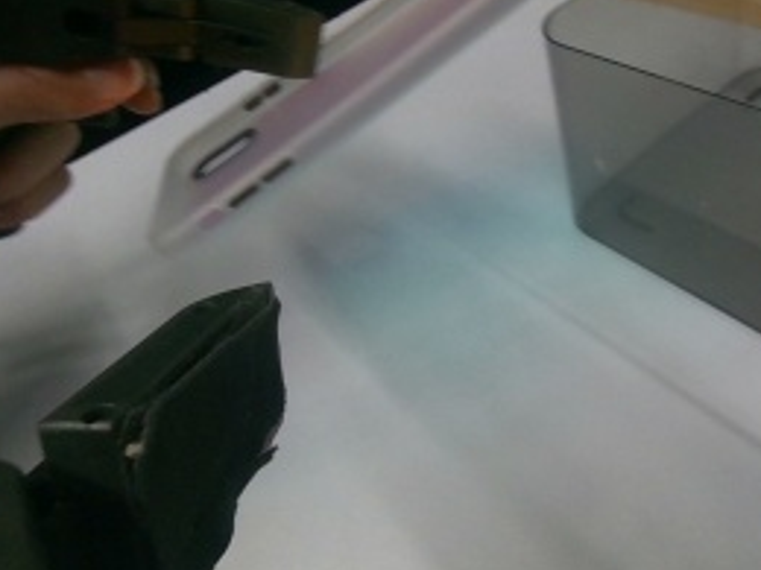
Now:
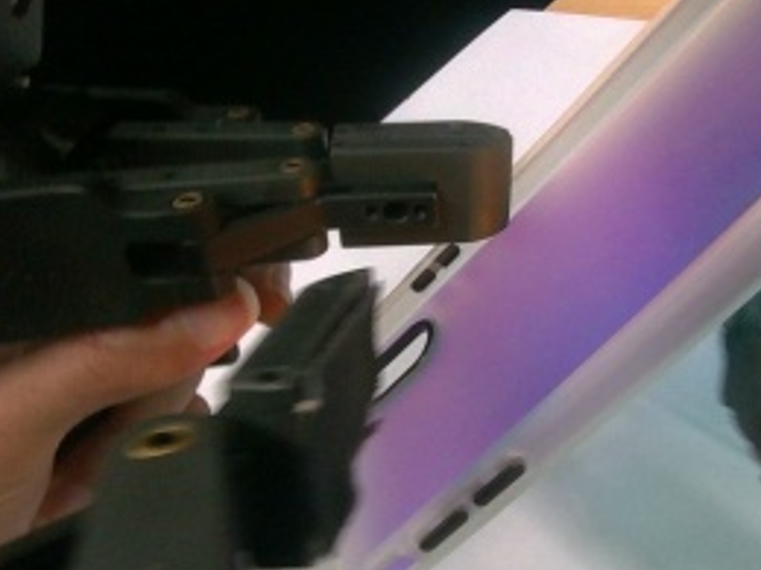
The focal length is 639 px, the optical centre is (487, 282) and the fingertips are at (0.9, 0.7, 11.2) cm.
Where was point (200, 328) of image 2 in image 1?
[98, 84]
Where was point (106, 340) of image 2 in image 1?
[33, 71]
